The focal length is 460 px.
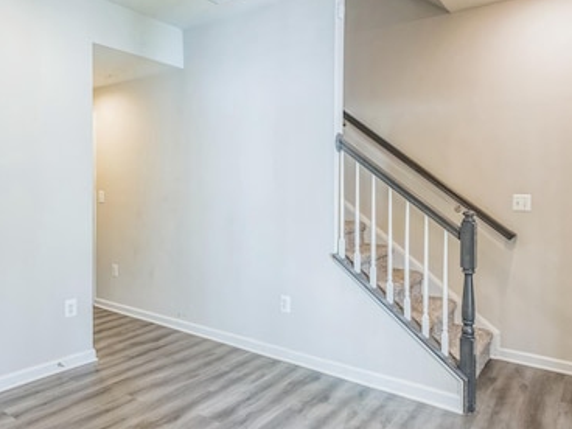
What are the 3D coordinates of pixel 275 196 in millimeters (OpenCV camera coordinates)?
(-92, -142, 3535)

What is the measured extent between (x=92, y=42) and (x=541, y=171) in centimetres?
336

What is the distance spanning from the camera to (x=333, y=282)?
10.8ft

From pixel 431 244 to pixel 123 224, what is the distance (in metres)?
2.83

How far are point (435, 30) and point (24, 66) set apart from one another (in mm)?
3112

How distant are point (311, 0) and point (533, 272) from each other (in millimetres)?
2515

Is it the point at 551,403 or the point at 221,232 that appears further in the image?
the point at 221,232

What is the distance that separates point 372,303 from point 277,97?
163 centimetres

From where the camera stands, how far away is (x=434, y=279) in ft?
12.8

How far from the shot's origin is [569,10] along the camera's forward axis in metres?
3.33

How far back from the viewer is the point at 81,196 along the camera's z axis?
323 cm

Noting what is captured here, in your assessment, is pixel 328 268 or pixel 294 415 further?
pixel 328 268

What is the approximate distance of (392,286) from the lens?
3.11 m

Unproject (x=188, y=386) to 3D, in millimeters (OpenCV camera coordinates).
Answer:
(-639, 1102, 3002)

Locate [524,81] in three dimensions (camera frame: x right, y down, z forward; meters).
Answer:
(1.69, -0.97, 3.50)

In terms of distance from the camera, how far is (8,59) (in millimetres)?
2699

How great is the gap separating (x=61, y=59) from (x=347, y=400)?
2.91 meters

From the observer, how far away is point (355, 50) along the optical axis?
14.0 feet

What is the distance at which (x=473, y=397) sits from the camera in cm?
283

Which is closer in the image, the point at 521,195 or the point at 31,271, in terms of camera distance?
the point at 31,271

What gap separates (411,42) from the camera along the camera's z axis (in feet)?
12.9
